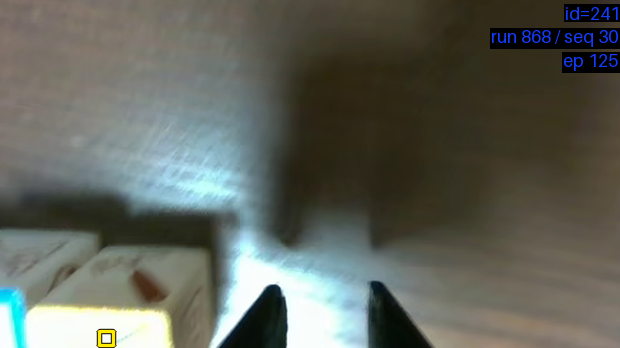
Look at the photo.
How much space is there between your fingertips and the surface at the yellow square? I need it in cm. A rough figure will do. Roughly 4 centimeters.
